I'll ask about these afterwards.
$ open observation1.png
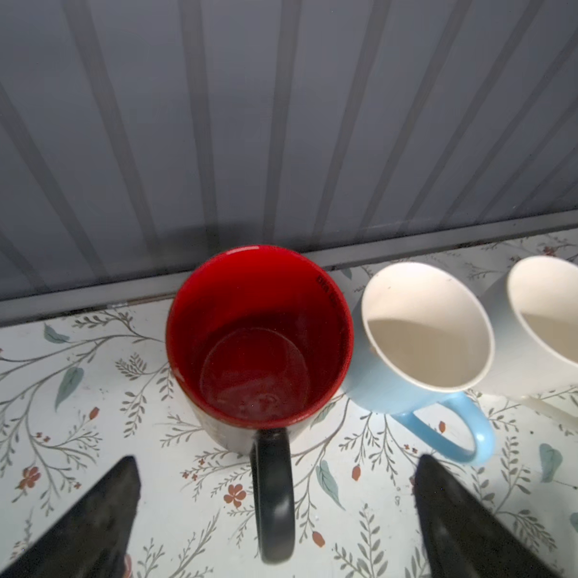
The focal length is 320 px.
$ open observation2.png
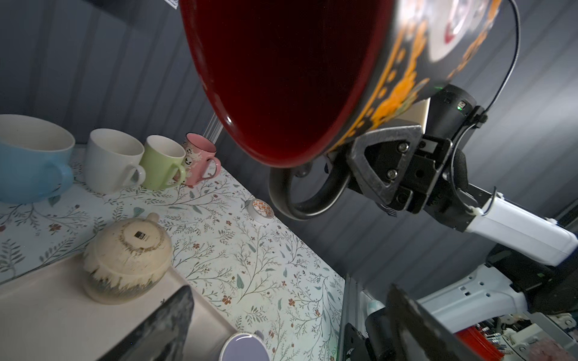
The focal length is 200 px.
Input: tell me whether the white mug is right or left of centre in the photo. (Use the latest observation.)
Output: Left.
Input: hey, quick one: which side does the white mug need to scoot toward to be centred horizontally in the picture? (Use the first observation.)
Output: Left.
